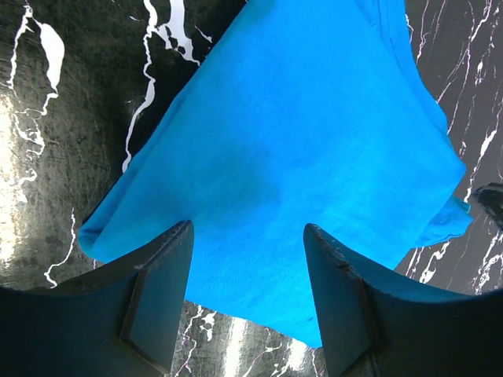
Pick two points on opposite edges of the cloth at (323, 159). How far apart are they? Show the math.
True size: about 22.1 cm
Edges: (215, 309), (409, 42)
Size in pixels = sqrt((409 - 215)^2 + (309 - 42)^2) = 330 px
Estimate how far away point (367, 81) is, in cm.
17.3
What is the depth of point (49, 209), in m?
0.158
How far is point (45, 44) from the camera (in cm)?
13.4
